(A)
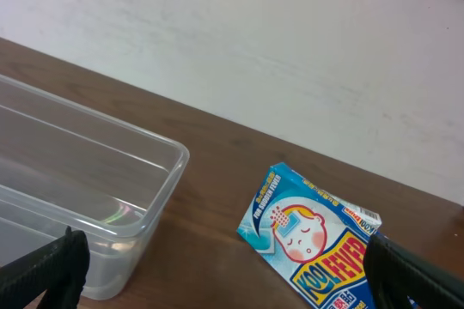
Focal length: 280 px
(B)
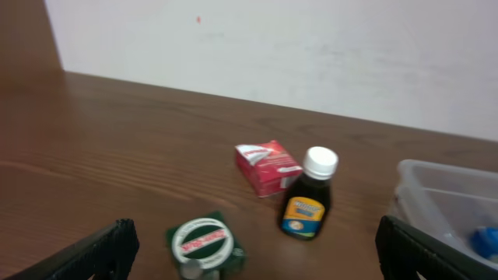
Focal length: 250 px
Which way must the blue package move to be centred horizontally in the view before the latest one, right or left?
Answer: left
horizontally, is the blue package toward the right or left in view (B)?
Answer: right
